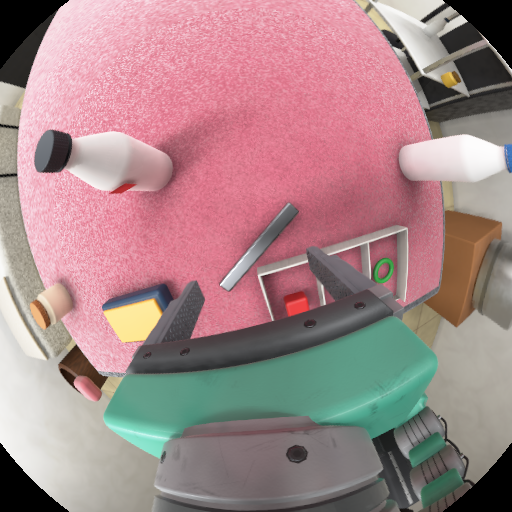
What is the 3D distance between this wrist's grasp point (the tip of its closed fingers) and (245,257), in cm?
8.7

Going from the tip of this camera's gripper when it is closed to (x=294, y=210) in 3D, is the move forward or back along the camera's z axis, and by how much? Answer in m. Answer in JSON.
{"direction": "forward", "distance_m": 0.068}

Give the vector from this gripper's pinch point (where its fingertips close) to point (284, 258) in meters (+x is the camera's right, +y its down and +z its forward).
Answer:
(0.045, -0.015, 0.096)

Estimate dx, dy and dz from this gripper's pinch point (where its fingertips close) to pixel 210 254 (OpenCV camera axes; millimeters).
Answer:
(-64, -21, 89)

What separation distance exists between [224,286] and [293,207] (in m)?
0.152

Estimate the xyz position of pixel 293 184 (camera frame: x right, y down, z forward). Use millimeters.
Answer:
(52, -100, 250)

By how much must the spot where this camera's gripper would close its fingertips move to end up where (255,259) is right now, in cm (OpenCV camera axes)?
(0.2, -1.4, 8.6)

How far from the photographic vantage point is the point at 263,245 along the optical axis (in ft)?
0.870

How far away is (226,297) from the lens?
29.6cm

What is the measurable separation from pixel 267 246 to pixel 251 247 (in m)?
0.022

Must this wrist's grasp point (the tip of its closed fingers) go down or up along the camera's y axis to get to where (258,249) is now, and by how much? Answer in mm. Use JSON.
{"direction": "up", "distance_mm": 28}

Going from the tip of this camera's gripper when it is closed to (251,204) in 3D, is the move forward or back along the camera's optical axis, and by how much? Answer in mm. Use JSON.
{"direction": "forward", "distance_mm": 71}

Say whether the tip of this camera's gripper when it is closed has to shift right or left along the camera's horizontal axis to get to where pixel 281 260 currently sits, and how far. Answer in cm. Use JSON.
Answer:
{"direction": "right", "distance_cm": 4.0}

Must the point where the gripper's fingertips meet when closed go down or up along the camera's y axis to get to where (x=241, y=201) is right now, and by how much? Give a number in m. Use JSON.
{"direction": "up", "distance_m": 0.094}

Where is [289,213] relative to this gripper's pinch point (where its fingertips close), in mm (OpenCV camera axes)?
(48, -77, 69)

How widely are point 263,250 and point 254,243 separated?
1.6 cm

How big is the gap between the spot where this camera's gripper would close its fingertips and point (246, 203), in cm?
11.6

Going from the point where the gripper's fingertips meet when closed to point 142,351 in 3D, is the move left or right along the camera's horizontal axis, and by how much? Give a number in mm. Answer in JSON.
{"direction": "left", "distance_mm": 51}

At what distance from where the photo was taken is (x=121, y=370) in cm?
35.5

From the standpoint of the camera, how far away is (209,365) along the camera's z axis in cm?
5.7
